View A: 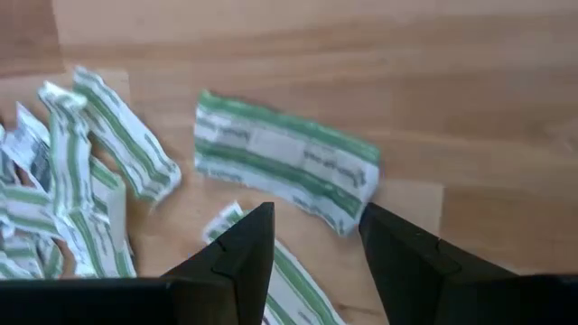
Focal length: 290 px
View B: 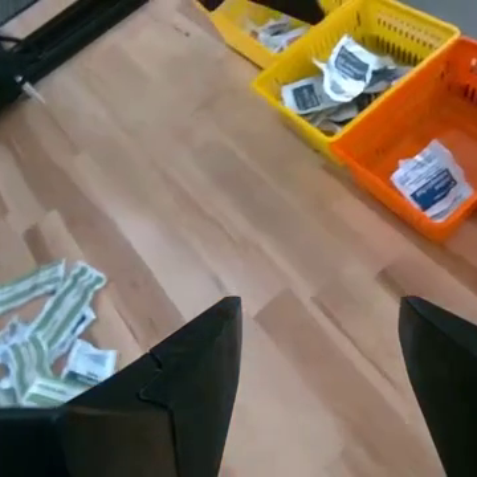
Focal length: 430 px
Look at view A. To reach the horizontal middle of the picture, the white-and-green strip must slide right.
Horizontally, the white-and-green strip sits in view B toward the left.
